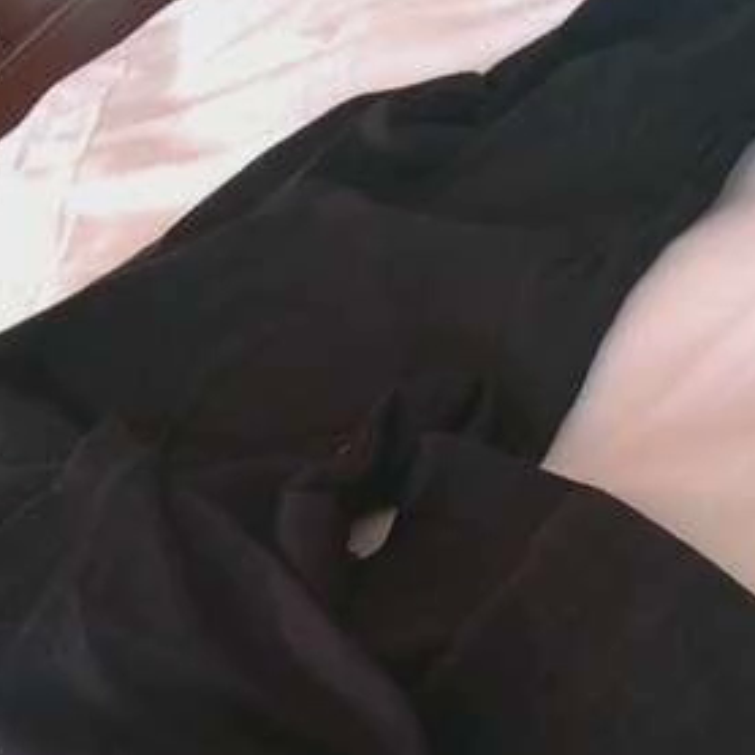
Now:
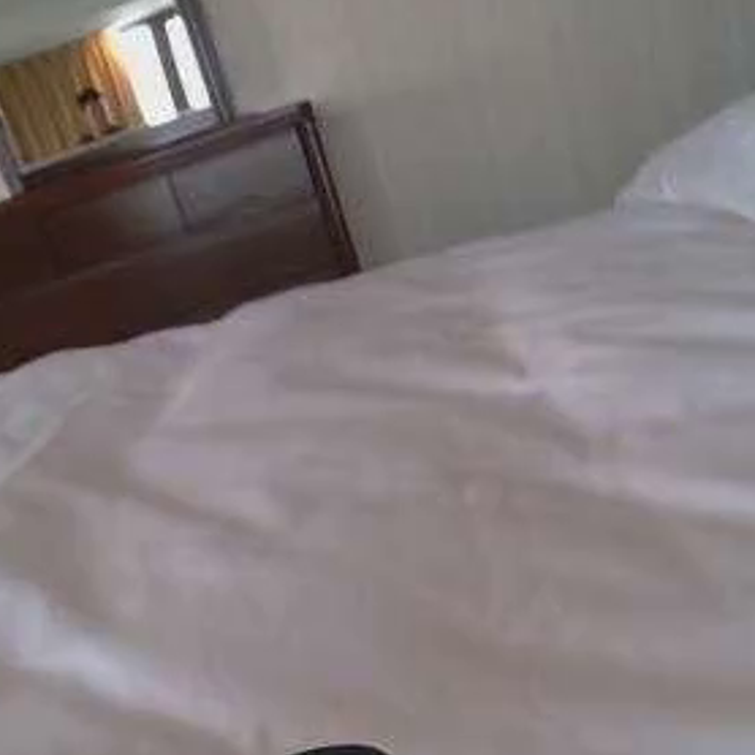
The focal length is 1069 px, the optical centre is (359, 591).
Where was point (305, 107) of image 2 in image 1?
out of view
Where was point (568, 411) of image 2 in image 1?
out of view
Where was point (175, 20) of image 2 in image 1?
out of view
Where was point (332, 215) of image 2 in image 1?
out of view
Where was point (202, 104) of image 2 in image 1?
out of view
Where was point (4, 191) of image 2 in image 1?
out of view
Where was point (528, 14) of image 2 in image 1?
out of view
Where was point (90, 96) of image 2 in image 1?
out of view
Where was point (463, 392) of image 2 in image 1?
out of view
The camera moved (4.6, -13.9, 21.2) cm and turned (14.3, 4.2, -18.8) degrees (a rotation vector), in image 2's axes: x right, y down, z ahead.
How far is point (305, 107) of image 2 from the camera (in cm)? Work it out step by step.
In image 1: out of view, so can't triangulate
Estimated depth ≈ 257.7 cm
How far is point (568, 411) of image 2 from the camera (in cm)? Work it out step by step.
In image 1: out of view, so can't triangulate
Estimated depth ≈ 57.1 cm
